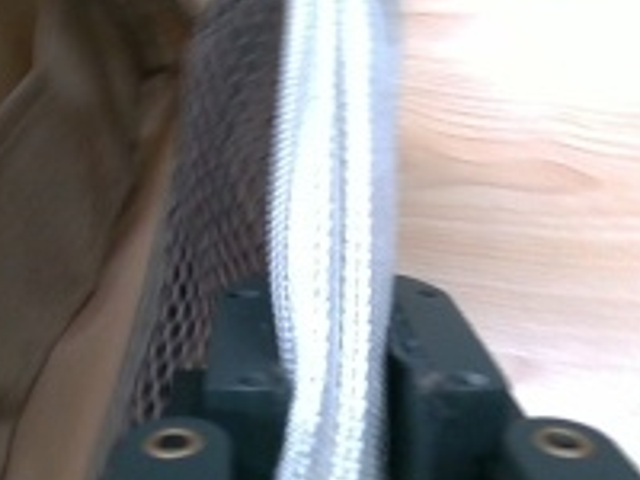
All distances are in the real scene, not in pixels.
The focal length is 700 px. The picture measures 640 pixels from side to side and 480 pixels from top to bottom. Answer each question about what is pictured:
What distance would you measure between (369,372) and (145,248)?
0.14 m

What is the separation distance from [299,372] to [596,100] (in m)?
0.17

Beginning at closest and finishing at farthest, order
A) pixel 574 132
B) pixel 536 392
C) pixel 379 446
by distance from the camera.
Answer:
pixel 379 446
pixel 536 392
pixel 574 132

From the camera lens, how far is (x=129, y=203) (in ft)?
0.69

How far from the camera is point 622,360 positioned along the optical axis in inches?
6.97

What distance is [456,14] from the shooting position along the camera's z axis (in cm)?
23.5

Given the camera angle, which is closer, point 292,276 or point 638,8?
point 292,276

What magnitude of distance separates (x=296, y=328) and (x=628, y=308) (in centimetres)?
13.0

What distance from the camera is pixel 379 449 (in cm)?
8.0

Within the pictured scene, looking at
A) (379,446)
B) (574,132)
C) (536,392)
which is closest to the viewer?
(379,446)

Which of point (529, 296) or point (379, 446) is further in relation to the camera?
point (529, 296)

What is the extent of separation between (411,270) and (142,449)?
13.3cm

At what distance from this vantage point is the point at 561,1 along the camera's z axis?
0.23m

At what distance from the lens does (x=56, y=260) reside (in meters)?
0.20

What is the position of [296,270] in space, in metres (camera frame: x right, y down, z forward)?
(-0.003, 0.004, 0.085)

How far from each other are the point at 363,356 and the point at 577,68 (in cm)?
16.9

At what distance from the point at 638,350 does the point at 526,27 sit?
0.11 meters

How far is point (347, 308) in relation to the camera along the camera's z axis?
0.275 ft

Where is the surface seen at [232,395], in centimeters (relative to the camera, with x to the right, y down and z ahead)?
(-1.0, 1.7, 7.4)

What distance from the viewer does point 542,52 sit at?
22.4cm

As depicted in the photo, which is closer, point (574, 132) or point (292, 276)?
point (292, 276)

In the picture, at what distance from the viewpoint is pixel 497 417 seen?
0.243 ft

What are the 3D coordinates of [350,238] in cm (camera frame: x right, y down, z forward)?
(0.4, 0.0, 8.6)
